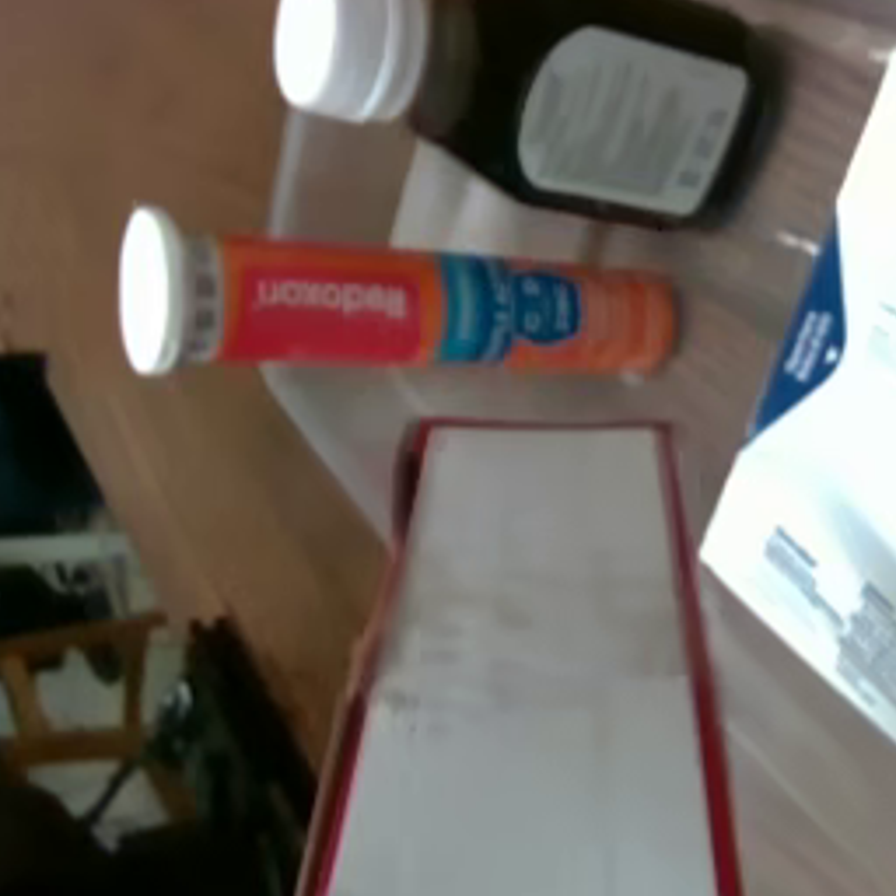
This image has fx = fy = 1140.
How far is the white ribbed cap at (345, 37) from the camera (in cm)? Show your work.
True size ≈ 3.0 cm
Endpoints: (279, 27), (424, 51)
Size in pixels = sqrt((424 - 279)^2 + (51 - 27)^2) = 147 px
Distance = focal length * true size / size in pixels = 1140 * 3.0 / 147 = 23.3 cm
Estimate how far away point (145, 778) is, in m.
0.535
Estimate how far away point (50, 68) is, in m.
0.791
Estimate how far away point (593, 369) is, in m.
0.302
